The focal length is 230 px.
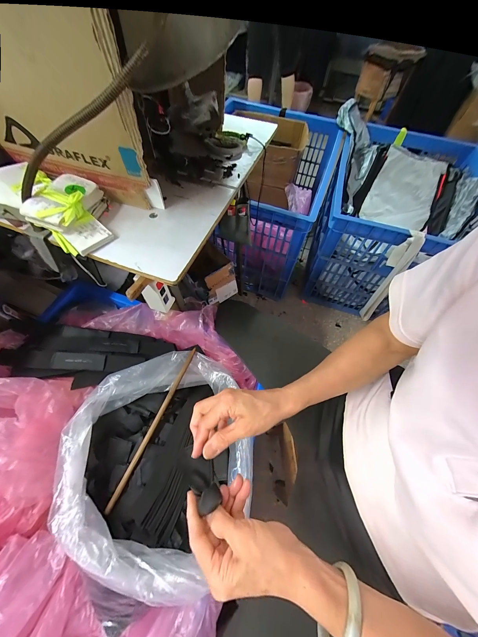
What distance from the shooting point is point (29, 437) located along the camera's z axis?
45.2 cm

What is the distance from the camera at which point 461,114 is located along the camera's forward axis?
165.3 cm

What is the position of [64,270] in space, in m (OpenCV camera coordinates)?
(-0.345, -0.095, 0.457)

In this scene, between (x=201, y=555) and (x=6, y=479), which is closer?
(x=201, y=555)

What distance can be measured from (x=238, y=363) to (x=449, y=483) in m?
0.466

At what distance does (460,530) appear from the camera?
17.2 centimetres

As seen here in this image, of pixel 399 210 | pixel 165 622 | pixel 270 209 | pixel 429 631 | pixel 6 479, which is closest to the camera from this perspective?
pixel 429 631

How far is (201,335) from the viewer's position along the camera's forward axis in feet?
2.015

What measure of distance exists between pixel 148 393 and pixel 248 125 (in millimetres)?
760

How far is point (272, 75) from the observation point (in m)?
1.466

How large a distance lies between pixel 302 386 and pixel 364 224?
0.707m

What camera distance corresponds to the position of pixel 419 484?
21.0 centimetres

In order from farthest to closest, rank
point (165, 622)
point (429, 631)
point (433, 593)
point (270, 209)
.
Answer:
point (270, 209), point (165, 622), point (433, 593), point (429, 631)

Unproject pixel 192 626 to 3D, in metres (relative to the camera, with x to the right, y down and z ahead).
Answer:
(-0.067, 0.445, 0.334)

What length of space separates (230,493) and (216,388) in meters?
0.278

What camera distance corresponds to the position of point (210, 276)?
0.856 m

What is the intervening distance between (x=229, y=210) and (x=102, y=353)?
1.803 feet

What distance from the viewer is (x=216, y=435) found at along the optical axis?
11.34 inches

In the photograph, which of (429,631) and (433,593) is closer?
(429,631)

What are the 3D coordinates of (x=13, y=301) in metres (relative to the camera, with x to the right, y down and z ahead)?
(-0.700, -0.052, 0.720)

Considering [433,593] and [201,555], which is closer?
[201,555]

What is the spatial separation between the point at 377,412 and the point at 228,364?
0.372 meters

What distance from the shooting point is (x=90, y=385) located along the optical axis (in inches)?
21.20
